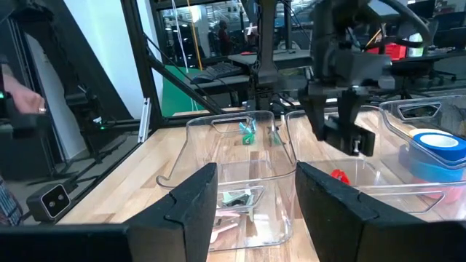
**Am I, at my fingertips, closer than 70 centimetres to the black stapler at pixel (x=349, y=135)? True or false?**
True.

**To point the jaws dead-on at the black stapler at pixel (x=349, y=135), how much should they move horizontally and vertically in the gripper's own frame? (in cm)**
right by 15.9 and down by 7.1

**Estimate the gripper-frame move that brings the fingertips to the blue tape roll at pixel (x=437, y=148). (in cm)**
right by 26.7, down by 7.9 and forward by 19.8

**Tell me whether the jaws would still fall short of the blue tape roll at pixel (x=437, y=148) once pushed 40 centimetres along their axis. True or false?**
False.

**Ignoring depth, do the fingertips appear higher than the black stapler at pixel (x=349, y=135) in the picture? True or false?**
False.

